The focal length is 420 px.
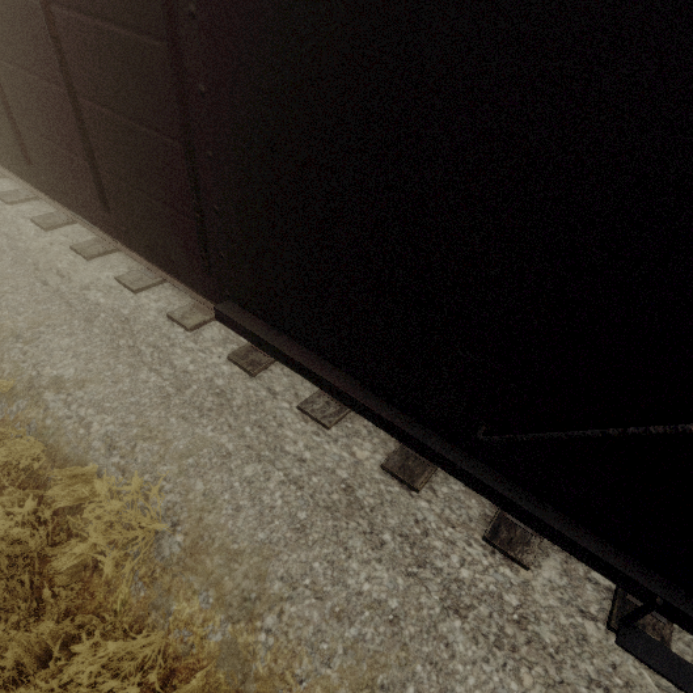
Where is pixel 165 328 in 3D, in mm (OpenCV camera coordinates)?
(-2035, -177, 4966)

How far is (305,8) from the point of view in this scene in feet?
6.13

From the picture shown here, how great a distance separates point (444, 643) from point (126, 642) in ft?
7.28

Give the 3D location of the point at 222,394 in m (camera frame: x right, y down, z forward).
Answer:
(-1.24, 0.52, 4.32)

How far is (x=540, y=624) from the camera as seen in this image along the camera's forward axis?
9.31ft

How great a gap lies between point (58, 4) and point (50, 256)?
370cm

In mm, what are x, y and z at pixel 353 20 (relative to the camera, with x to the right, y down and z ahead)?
(36, -1282, 1758)

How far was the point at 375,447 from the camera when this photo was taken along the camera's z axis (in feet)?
12.8

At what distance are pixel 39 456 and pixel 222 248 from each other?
2605 millimetres

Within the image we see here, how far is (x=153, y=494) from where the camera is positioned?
3.59 meters

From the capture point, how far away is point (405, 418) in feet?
8.45

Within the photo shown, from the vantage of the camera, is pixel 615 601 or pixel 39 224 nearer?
pixel 615 601

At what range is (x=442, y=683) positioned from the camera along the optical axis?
264 cm

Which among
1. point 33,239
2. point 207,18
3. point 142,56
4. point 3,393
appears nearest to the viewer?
point 207,18

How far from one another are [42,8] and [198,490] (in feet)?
11.6

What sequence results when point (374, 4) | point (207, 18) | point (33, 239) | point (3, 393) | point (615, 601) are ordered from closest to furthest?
point (374, 4), point (207, 18), point (615, 601), point (3, 393), point (33, 239)

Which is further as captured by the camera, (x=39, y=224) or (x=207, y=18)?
(x=39, y=224)

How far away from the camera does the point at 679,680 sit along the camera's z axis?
1.84 metres

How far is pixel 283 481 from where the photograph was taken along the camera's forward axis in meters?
3.73

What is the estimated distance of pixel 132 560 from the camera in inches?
132

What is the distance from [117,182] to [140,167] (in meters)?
0.48

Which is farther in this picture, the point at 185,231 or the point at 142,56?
the point at 185,231

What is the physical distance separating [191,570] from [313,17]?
3518 mm
